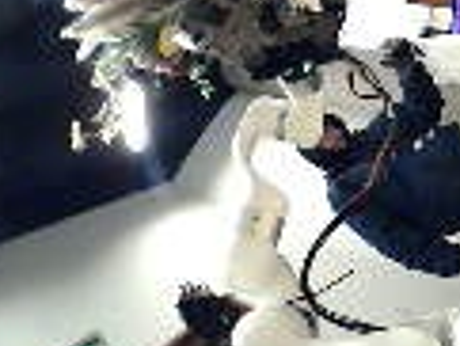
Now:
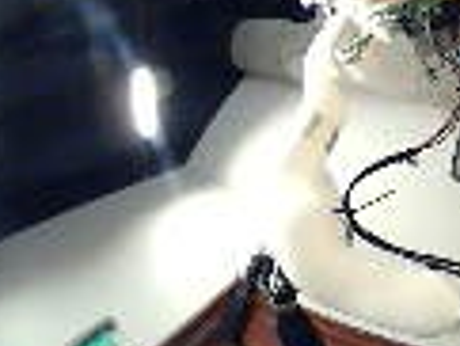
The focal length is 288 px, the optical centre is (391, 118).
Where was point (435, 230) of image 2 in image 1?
hidden
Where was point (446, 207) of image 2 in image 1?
hidden
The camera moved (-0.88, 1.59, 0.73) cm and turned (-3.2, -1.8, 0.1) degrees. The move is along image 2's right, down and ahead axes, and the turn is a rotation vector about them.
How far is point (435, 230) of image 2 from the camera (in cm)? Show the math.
Same point in image 1: hidden, so can't triangulate
Estimated depth ≈ 202.3 cm
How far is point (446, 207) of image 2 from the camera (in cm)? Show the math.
Same point in image 1: hidden, so can't triangulate
Estimated depth ≈ 213.8 cm
